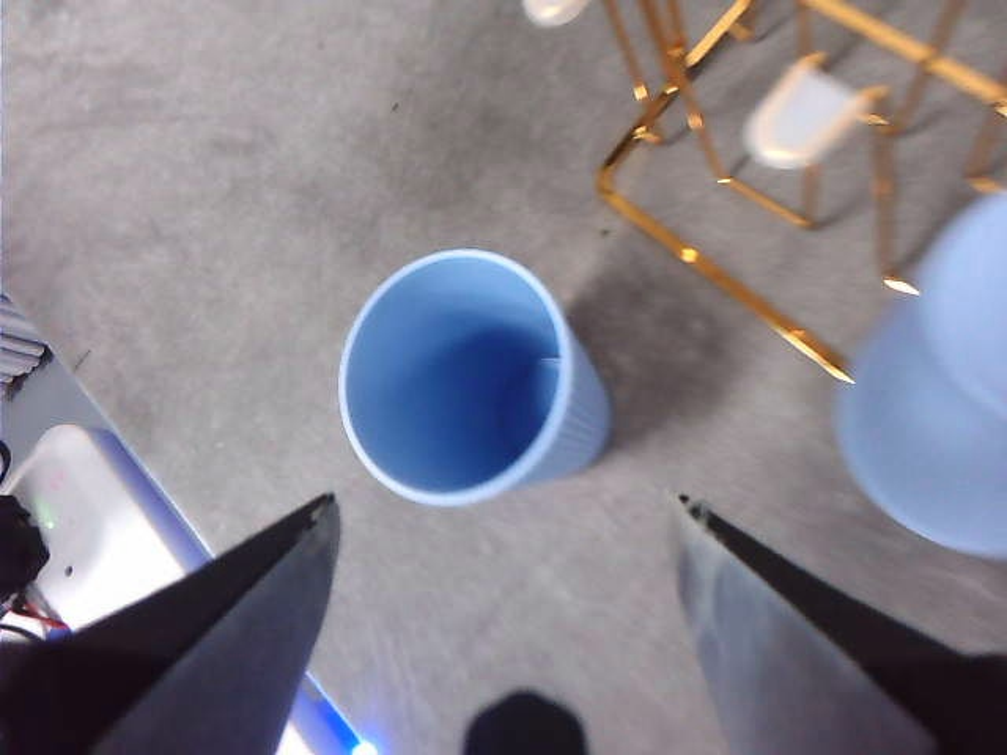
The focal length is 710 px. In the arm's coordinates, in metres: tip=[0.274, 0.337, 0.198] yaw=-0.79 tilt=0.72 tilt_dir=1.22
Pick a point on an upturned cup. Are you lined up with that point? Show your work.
Upturned cup: pixel (944, 409)
Going straight down, the gripper lands at: (659, 544)
Offset right in the picture ~ 0.084 m
Offset up in the picture ~ 0.027 m
Picture right, in the arm's axes = (cos(yaw), sin(yaw)) = (cos(-0.79), sin(-0.79)) = (0.704, -0.710)
Picture up, in the arm's axes = (-sin(yaw), cos(yaw)) = (0.710, 0.704)
Move = offset right * picture right + offset up * picture up = 0.084 * (0.704, -0.710) + 0.027 * (0.710, 0.704) = (0.078, -0.041) m
Target = tip + move = (0.274, 0.337) + (0.078, -0.041) = (0.352, 0.296) m
Length of the move = sqrt(0.078**2 + (-0.041)**2) = 0.088 m
Lined up (within 0.02 m)? 0.088 >= 0.02, so no
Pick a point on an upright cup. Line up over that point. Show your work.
Upright cup: pixel (464, 379)
Going straight down, the gripper lands at: (659, 544)
Offset right in the picture ~ -0.072 m
Offset up in the picture ~ 0.066 m
Picture right, in the arm's axes = (cos(yaw), sin(yaw)) = (cos(-0.79), sin(-0.79)) = (0.704, -0.710)
Picture up, in the arm's axes = (-sin(yaw), cos(yaw)) = (0.710, 0.704)
Move = offset right * picture right + offset up * picture up = -0.072 * (0.704, -0.710) + 0.066 * (0.710, 0.704) = (-0.004, 0.098) m
Target = tip + move = (0.274, 0.337) + (-0.004, 0.098) = (0.270, 0.435) m
Length of the move = sqrt((-0.004)**2 + 0.098**2) = 0.098 m
Lined up before moving (within 0.02 m)? 0.098 >= 0.02, so no
